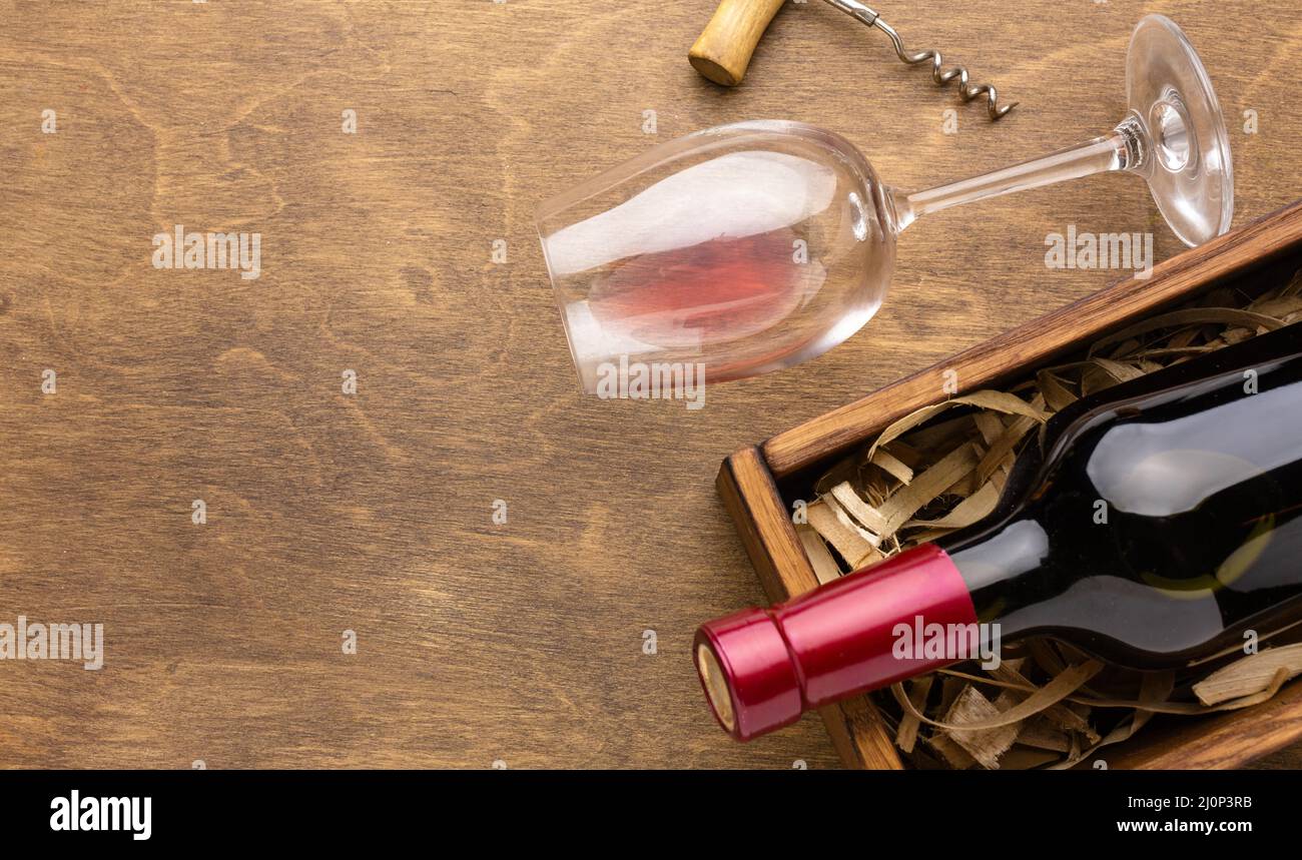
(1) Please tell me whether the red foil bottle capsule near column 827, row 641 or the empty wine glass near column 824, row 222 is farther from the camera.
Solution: the empty wine glass
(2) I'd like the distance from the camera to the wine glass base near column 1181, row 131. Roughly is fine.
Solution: ~0.47m
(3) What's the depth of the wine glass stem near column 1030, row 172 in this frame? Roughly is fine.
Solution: ~0.46m
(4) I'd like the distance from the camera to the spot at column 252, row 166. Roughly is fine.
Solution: ~0.50m
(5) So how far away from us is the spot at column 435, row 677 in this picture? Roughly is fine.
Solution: ~0.48m
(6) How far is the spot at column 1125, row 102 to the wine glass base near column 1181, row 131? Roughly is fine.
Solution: ~0.03m
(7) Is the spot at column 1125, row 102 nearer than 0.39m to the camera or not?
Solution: nope
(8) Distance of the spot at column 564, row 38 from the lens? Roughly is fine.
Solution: ~0.50m
